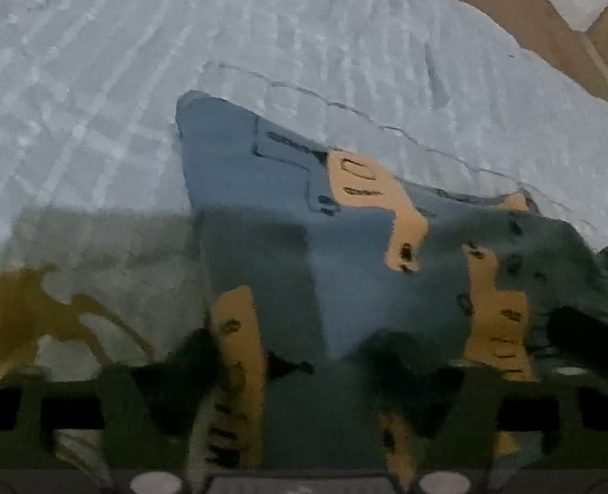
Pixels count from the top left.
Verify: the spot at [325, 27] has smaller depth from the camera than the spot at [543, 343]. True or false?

False.

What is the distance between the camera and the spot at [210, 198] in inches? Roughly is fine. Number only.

7

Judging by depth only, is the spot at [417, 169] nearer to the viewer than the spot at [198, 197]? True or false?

False.

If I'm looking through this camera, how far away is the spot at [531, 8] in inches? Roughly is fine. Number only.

38

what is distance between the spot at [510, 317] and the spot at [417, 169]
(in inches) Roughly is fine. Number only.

5

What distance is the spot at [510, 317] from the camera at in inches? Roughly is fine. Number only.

7

